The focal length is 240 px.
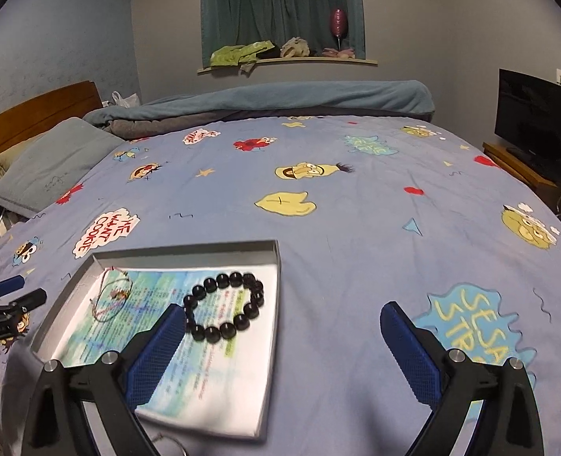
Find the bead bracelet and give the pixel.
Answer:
(225, 306)

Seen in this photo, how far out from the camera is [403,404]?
13.0cm

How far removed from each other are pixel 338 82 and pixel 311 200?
888 mm

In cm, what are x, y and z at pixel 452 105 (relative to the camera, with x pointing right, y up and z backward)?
(152.2, 111.5, -154.0)

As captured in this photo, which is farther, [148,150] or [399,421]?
[148,150]

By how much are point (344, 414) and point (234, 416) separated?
8.2 centimetres

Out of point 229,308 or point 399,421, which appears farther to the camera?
point 229,308

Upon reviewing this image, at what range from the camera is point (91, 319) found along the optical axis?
22.3cm

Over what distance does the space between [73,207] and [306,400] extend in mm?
728

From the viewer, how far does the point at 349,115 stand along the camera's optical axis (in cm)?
94.3

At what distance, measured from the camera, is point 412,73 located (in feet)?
5.535

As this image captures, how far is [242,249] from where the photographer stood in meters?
0.263

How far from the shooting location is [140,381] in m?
0.059

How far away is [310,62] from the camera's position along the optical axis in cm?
177.4

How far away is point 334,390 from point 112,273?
326 mm

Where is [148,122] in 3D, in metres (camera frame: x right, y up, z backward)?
(-0.657, 0.536, -1.005)

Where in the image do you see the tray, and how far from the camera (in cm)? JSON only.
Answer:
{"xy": [185, 253], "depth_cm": 27.3}

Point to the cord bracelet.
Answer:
(112, 295)

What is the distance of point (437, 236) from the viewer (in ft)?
0.916

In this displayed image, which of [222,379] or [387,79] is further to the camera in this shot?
[387,79]
